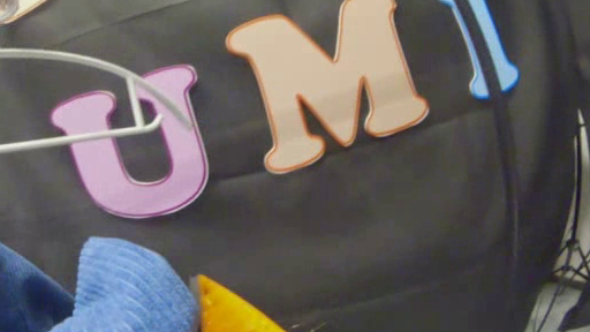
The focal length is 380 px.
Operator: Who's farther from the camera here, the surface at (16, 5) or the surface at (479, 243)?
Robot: surface at (479, 243)
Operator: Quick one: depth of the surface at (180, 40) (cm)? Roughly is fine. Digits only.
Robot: 62
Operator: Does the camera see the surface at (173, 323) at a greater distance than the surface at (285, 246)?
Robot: no
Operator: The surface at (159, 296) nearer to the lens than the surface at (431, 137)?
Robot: yes
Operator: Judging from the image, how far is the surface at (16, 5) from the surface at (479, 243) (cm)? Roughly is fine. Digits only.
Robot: 97
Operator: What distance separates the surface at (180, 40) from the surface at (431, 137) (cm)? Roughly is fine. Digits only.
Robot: 55
